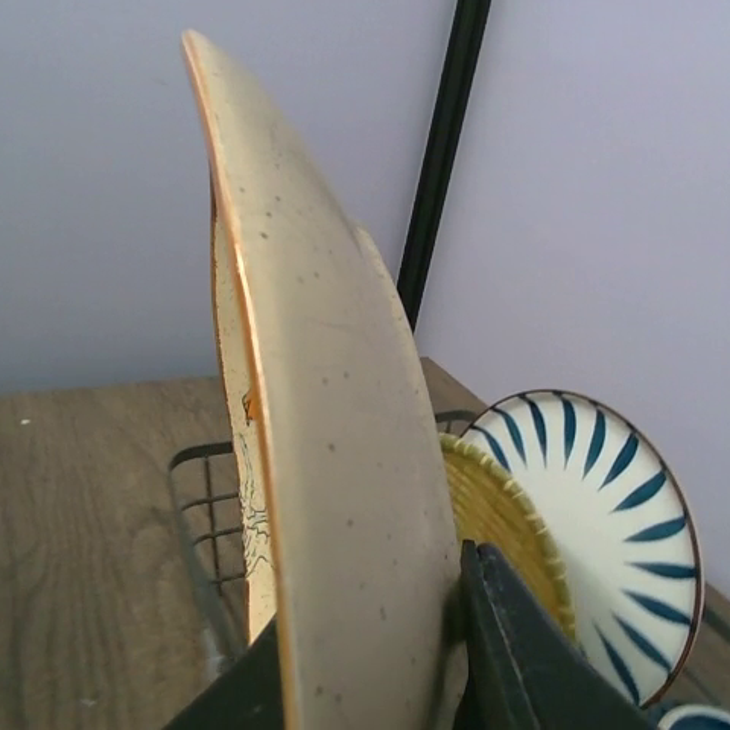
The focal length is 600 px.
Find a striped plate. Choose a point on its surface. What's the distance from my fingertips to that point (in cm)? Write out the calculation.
Where the fingertips would meet: at (411, 579), depth ≈ 9.5 cm
Striped plate: at (609, 501), depth ≈ 35.3 cm
Ahead = object depth − fingertip depth = 35.3 − 9.5 = 25.8 cm
Right of the fingertips ≈ 12.2 cm
Down from the fingertips ≈ 4.7 cm
Distance = √(ahead² + right² + down²) = √(25.8² + 12.2² + 4.7²) = 28.9 cm
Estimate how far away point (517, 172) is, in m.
0.683
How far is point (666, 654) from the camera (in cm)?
31.2
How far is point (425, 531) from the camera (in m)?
0.084
